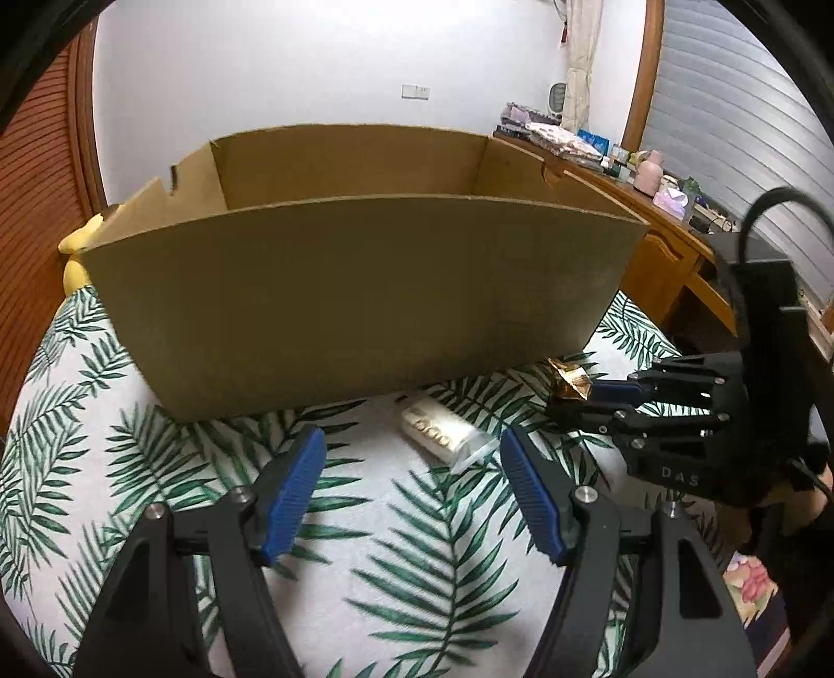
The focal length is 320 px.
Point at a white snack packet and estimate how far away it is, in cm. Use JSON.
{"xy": [436, 431], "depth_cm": 16.0}
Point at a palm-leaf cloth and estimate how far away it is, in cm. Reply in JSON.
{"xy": [417, 574], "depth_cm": 12.2}
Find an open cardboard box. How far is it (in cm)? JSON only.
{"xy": [360, 298], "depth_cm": 13.1}
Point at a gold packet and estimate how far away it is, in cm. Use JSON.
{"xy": [571, 381], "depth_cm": 16.9}
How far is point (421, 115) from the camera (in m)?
1.590
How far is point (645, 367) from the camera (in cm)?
24.6
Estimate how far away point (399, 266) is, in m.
0.125
